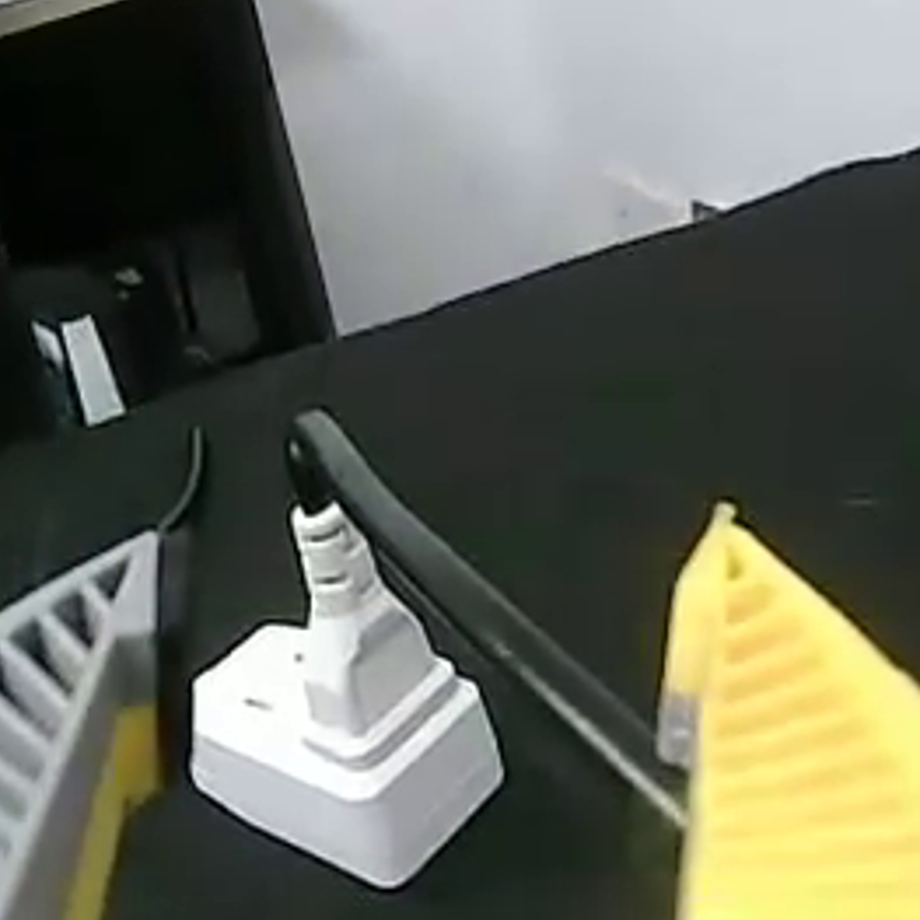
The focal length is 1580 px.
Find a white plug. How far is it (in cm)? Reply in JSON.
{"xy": [341, 736], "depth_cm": 22.6}
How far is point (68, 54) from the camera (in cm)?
151.0
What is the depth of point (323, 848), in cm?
23.5
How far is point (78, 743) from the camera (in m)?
0.10
